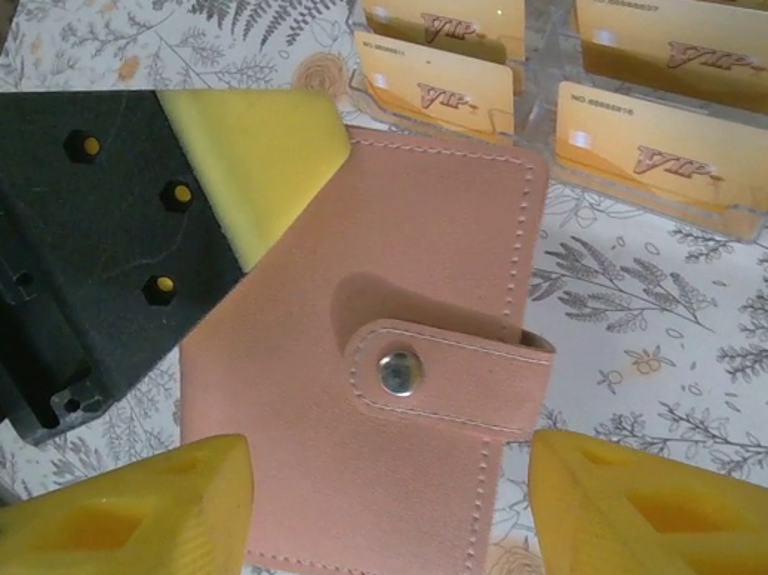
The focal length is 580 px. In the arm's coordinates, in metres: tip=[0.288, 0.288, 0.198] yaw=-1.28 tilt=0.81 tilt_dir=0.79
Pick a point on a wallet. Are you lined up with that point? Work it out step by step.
Wallet: pixel (374, 366)
Going straight down, the gripper lands at: (471, 441)
Error right in the image ≈ -0.017 m
Error up in the image ≈ 0.017 m
Image right, in the arm's axes = (cos(yaw), sin(yaw)) = (cos(-1.28), sin(-1.28)) = (0.287, -0.958)
Image up, in the arm's axes = (-sin(yaw), cos(yaw)) = (0.958, 0.287)
Move = error right · image right + error up · image up = -0.017 · (0.287, -0.958) + 0.017 · (0.958, 0.287) = (0.011, 0.021) m
Goal = tip + move = (0.288, 0.288) + (0.011, 0.021) = (0.299, 0.309) m
Distance to move = √(0.011² + 0.021²) = 0.024 m
Lined up (within 0.02 m)? 0.024 ≥ 0.02, so no
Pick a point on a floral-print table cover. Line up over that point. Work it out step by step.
Floral-print table cover: pixel (707, 346)
Going straight down, the gripper lands at: (471, 441)
Error right in the image ≈ 0.055 m
Error up in the image ≈ 0.027 m
Image right, in the arm's axes = (cos(yaw), sin(yaw)) = (cos(-1.28), sin(-1.28)) = (0.287, -0.958)
Image up, in the arm's axes = (-sin(yaw), cos(yaw)) = (0.958, 0.287)
Move = error right · image right + error up · image up = 0.055 · (0.287, -0.958) + 0.027 · (0.958, 0.287) = (0.042, -0.045) m
Goal = tip + move = (0.288, 0.288) + (0.042, -0.045) = (0.330, 0.243) m
Distance to move = √(0.042² + (-0.045)²) = 0.062 m
Lined up already (within 0.02 m)? 0.062 ≥ 0.02, so no
